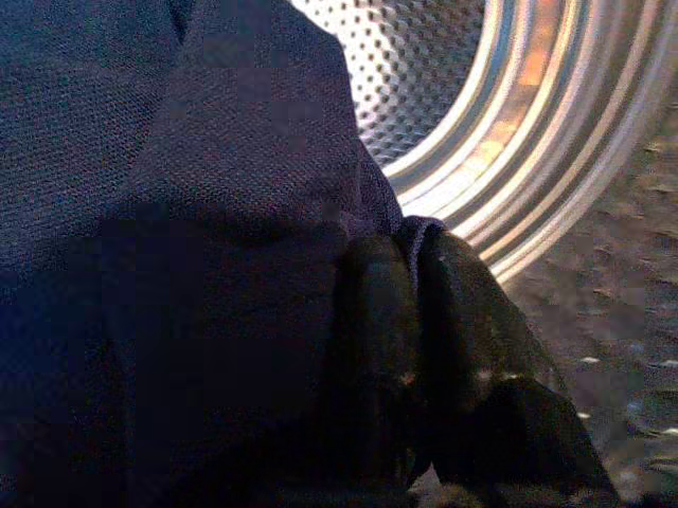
1. Which is at less depth: the perforated steel drum at x=424, y=74 or pixel x=342, y=217?
Pixel x=342, y=217 is nearer the lens.
2. Please tell me the depth of pixel x=85, y=250 as seen from the camera. Give it in centimeters.
The depth is 7.4 cm.
3. pixel x=423, y=197 vs pixel x=211, y=376, which is further away
Pixel x=423, y=197 is farther.
4. Pixel x=395, y=113 or pixel x=253, y=319: which one is nearer the camera?
Going with pixel x=253, y=319.
